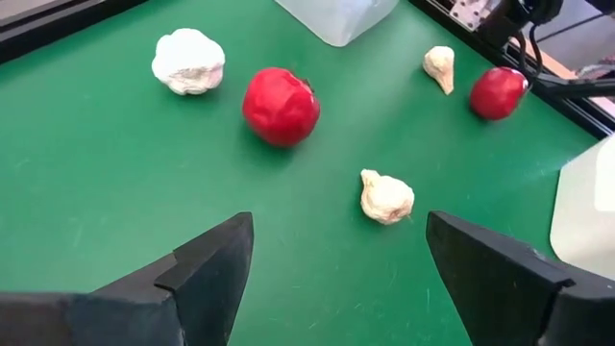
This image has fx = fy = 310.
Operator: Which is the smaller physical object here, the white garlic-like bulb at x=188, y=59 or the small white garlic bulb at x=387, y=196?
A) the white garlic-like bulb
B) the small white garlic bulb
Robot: B
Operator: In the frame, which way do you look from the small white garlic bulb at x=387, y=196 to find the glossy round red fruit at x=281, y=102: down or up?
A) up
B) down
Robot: A
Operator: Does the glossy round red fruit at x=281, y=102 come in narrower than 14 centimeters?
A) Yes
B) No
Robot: A
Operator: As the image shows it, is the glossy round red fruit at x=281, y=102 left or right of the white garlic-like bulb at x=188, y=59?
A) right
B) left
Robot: A
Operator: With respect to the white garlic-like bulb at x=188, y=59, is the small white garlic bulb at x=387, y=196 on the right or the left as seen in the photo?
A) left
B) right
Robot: B
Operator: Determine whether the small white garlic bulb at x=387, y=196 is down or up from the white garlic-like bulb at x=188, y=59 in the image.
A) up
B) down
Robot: B
